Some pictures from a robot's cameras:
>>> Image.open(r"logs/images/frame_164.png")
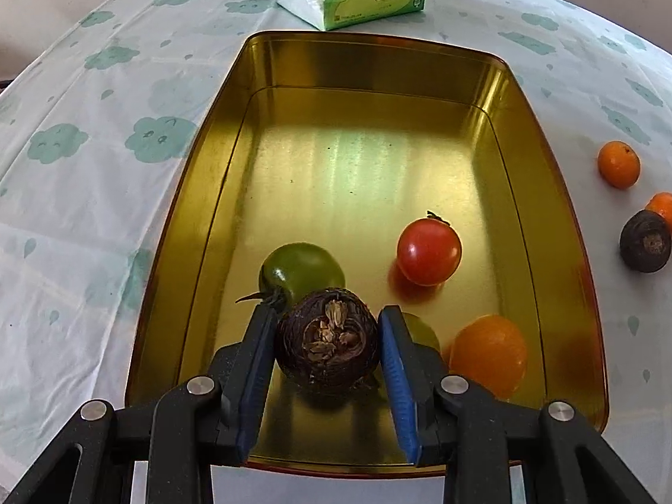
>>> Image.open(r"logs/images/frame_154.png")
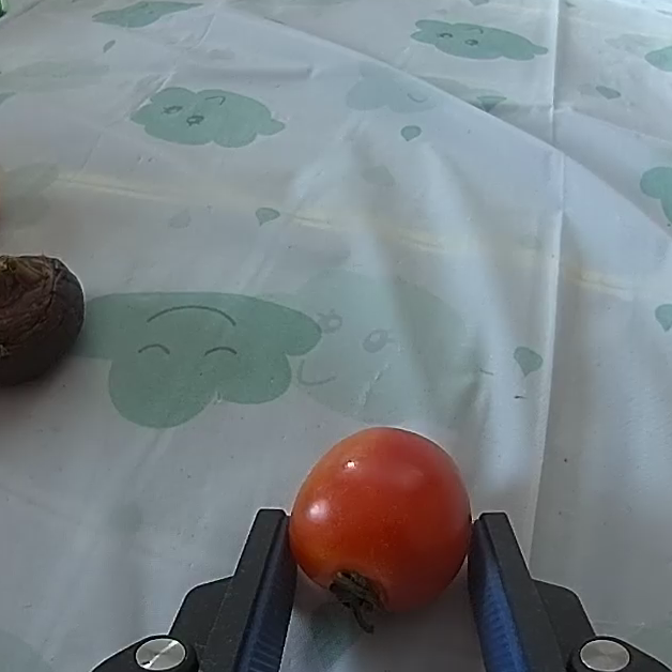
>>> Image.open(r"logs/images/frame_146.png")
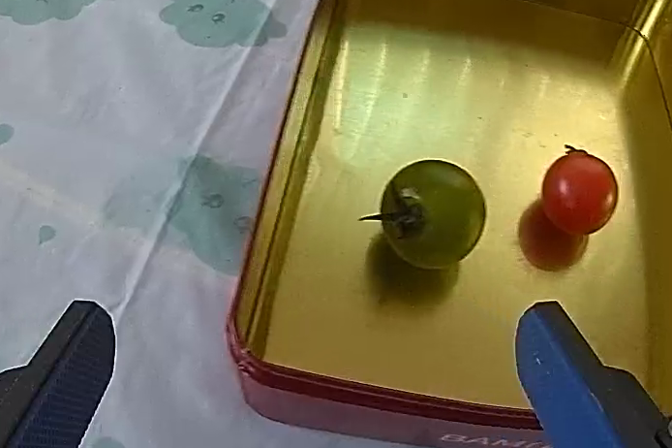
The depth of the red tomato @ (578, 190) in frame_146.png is 8 inches.
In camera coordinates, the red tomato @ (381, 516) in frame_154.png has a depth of 4 inches.
